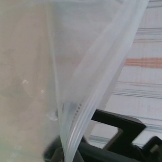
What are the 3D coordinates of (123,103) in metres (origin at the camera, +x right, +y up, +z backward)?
(0.154, -0.081, -0.738)

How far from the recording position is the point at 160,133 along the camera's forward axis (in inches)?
27.37

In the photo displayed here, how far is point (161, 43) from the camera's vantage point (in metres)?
0.705

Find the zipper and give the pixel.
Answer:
[81, 120]

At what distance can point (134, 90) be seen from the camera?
728mm

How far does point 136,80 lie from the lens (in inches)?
28.65

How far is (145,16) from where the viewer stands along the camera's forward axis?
2.368ft

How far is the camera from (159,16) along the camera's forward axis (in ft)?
2.325

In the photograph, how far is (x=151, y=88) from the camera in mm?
711

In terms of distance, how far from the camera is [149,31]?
717 millimetres
